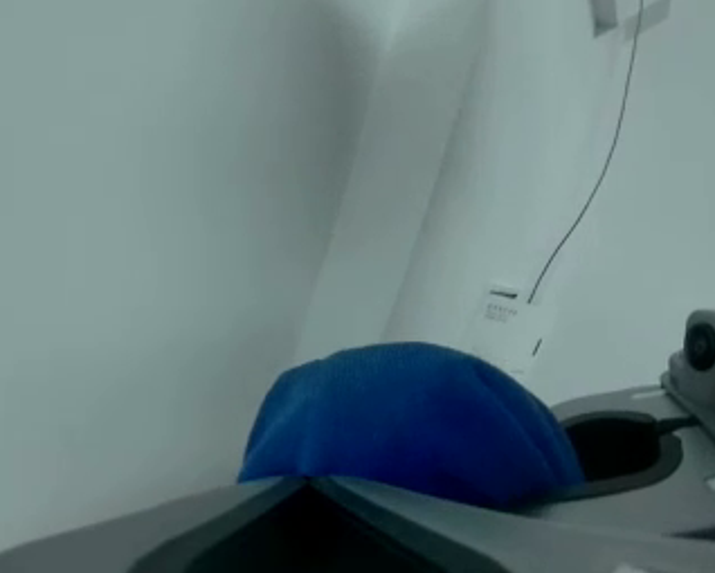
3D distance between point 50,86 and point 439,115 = 37.5 centimeters
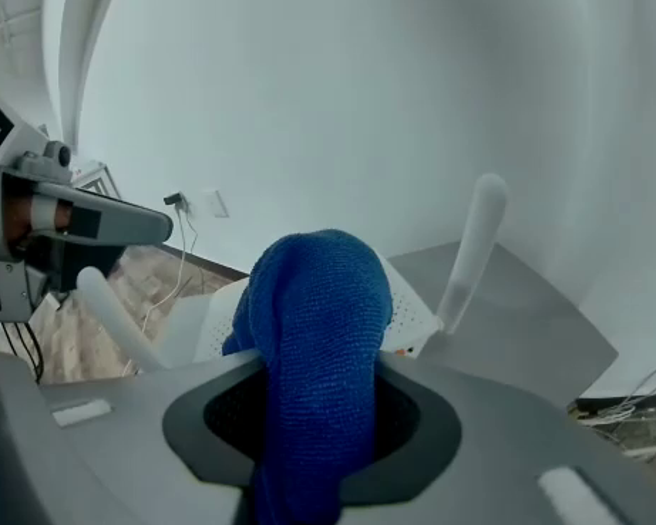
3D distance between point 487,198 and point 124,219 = 21.0 centimeters
